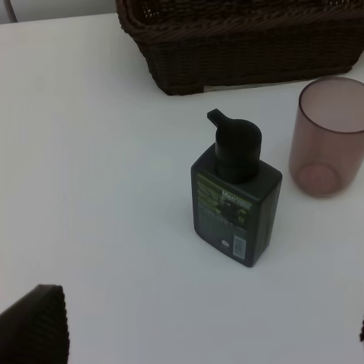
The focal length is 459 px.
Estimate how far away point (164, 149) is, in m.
0.490
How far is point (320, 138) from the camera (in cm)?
37.2
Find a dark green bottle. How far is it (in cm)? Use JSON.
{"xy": [235, 198], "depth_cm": 32.8}
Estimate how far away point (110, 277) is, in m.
0.399
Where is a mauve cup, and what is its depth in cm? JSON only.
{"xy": [334, 136], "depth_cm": 36.2}
